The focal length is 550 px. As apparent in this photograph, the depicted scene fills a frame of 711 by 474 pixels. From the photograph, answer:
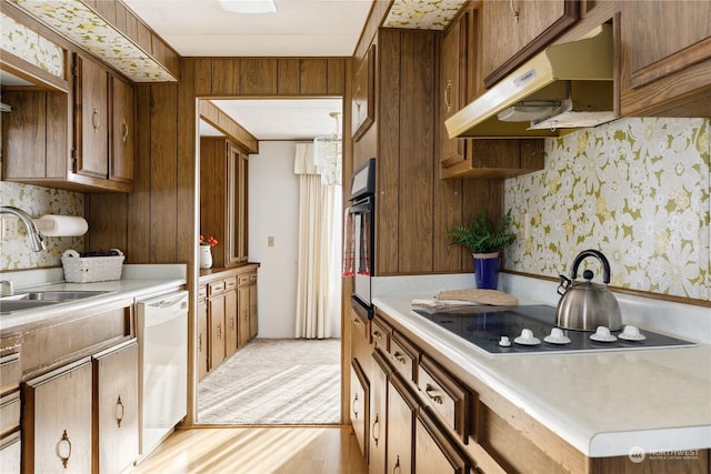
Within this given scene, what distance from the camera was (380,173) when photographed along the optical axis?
102 inches

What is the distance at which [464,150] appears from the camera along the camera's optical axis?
228 cm

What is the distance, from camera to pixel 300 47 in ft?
10.8

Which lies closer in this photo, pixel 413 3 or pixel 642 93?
pixel 642 93

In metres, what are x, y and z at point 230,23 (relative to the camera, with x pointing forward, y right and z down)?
(2.90, -0.66, -1.13)

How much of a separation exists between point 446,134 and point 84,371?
1.86m

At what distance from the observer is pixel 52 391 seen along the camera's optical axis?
6.60 feet

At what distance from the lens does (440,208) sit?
264cm

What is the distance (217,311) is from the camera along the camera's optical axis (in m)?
4.79

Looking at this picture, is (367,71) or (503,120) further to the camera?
(367,71)

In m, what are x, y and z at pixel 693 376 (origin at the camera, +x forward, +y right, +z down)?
(1.07, 0.66, 0.27)

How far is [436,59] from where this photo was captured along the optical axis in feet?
8.62

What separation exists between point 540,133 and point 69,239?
2746mm

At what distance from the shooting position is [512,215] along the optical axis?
2.62m

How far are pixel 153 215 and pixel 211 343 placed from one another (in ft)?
5.26

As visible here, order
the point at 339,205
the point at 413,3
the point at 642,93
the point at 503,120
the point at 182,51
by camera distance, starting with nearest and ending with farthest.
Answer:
1. the point at 642,93
2. the point at 503,120
3. the point at 413,3
4. the point at 182,51
5. the point at 339,205

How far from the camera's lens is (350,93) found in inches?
136

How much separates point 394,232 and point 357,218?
1.32 ft

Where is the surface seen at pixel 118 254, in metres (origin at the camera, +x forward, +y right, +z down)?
(3.32, -1.43, 0.11)

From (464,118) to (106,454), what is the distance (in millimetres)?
2078

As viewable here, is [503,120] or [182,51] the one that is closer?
[503,120]

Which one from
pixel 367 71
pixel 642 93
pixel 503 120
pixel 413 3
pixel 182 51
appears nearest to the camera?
pixel 642 93

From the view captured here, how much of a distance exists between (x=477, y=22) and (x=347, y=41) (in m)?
1.13
